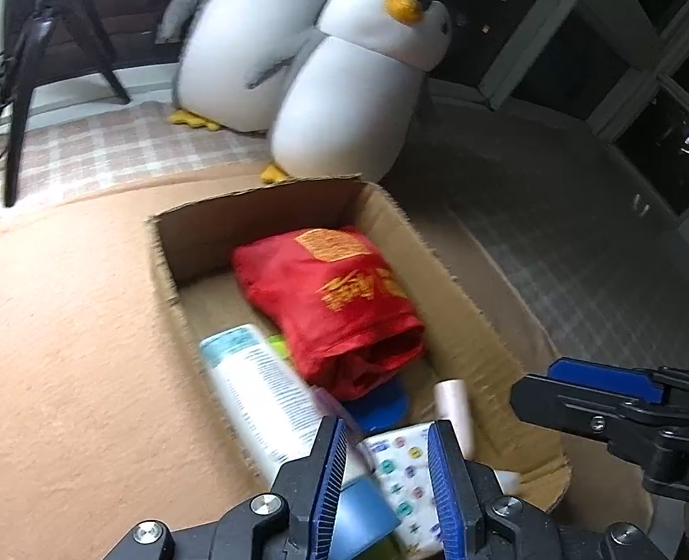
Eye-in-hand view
Is the separation between point (297, 404) and the camera under 13 centimetres?
No.

Need to know the nearer one: point (494, 490) or point (183, 101).
point (494, 490)

Give me the depth of point (252, 315). [centimetres] Digits only.
26.2

Which of point (163, 537) and point (425, 118) is at the greater distance from the camera?
point (425, 118)

What's the z-distance of point (685, 301) from the camera (centimetres)? Digits only.
63.3

Length of the straight line joining point (252, 315) and point (163, 537) (centimetres)? Digits only.
20.3

Compute the norm of the vector from point (297, 404) to point (494, 490). [centimetres] Digits only.
13.0

